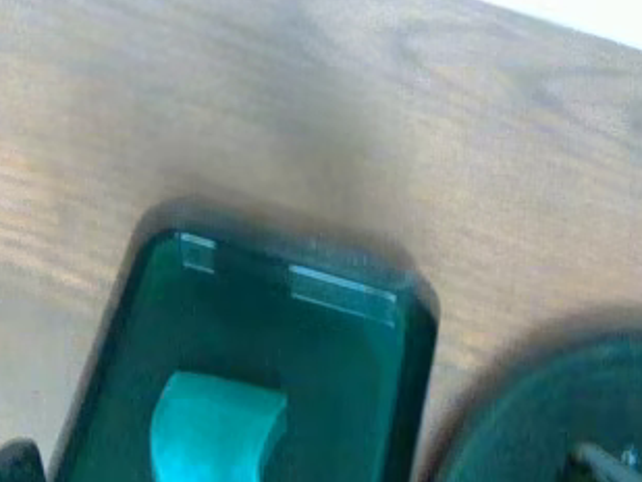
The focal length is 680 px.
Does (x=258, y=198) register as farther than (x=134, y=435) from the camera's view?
Yes

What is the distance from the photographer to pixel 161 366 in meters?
0.396

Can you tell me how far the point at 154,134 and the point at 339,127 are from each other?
0.423ft

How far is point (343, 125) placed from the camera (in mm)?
483

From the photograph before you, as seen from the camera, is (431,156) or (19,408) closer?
(19,408)

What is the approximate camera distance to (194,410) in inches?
14.35

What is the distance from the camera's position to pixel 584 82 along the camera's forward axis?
54.3 centimetres

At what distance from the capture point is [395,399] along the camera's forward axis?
41.6cm

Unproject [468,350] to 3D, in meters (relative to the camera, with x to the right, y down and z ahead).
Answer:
(0.096, 0.071, 0.443)

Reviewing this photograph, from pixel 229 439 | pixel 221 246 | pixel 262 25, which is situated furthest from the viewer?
pixel 262 25

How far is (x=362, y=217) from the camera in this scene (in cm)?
46.1

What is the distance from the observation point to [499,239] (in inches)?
18.76

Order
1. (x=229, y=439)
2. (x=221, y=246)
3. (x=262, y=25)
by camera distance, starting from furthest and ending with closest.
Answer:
(x=262, y=25) → (x=221, y=246) → (x=229, y=439)

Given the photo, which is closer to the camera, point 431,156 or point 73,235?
point 73,235

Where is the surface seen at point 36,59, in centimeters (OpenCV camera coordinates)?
(-19.4, -12.4, 45.3)

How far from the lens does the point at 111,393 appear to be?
0.384 m

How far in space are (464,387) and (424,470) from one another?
0.193 ft

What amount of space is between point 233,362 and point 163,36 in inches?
9.41

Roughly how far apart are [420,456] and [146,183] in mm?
244

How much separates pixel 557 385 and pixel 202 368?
0.749ft

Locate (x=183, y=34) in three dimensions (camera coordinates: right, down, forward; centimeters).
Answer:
(-9.9, -14.9, 48.3)

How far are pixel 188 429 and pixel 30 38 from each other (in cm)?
28.9

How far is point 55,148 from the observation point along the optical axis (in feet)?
1.421
